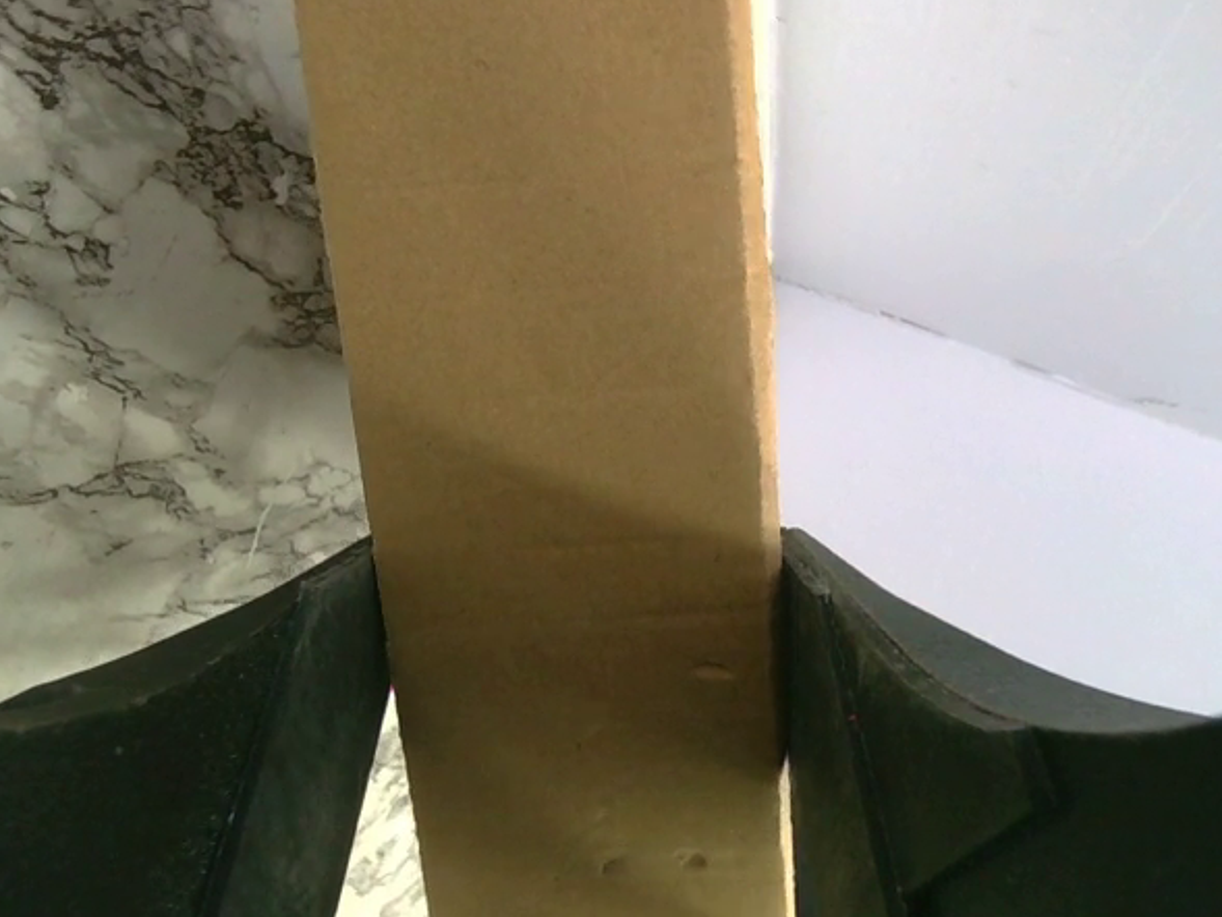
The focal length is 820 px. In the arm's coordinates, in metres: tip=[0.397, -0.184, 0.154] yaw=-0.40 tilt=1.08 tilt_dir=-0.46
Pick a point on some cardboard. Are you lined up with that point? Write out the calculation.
Cardboard: at (534, 104)
Going straight down, the gripper lands at: (63, 297)
Error right in the image ~ 0.019 m
Error up in the image ~ 0.072 m
Image right, in the arm's axes = (cos(yaw), sin(yaw)) = (cos(-0.40), sin(-0.40)) = (0.921, -0.389)
Image up, in the arm's axes = (-sin(yaw), cos(yaw)) = (0.389, 0.921)
Move = error right * image right + error up * image up = 0.019 * (0.921, -0.389) + 0.072 * (0.389, 0.921) = (0.046, 0.059) m
Goal = tip + move = (0.397, -0.184) + (0.046, 0.059) = (0.443, -0.125) m
Distance to move = sqrt(0.046**2 + 0.059**2) = 0.075 m
Lined up (within 0.02 m)? 0.075 >= 0.02, so no
